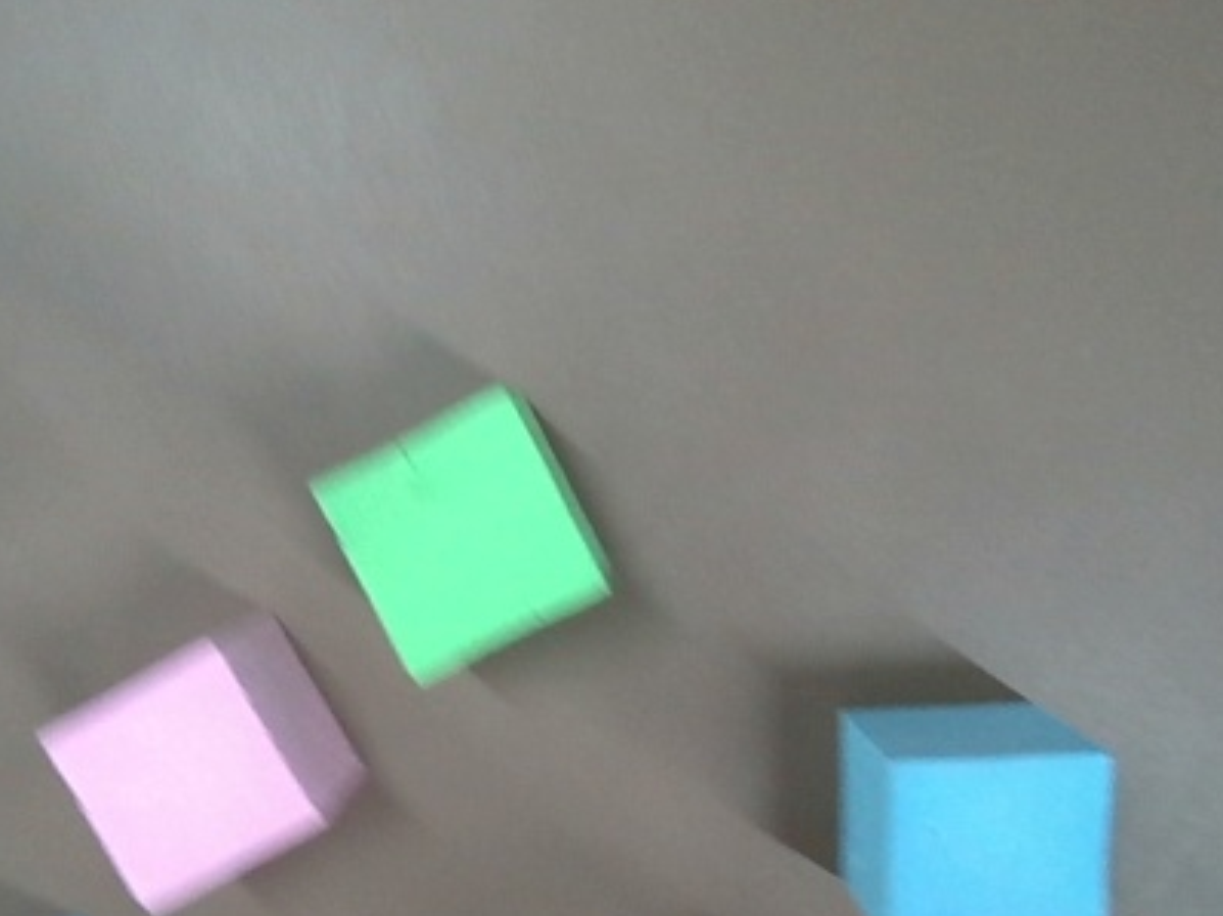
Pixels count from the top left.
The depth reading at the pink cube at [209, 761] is thirty-four centimetres.
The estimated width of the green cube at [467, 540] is six centimetres.
